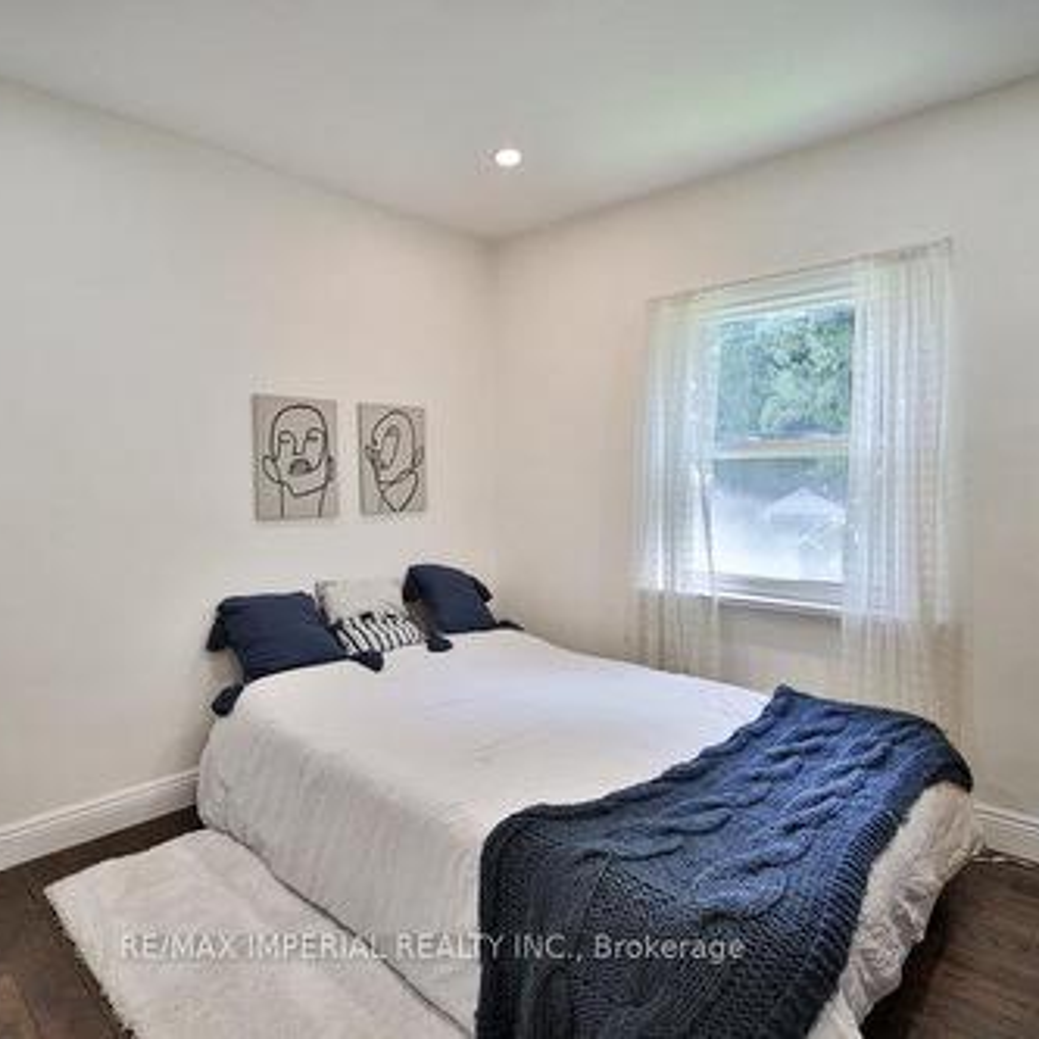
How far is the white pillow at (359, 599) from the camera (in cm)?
319.3
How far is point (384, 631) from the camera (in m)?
3.100
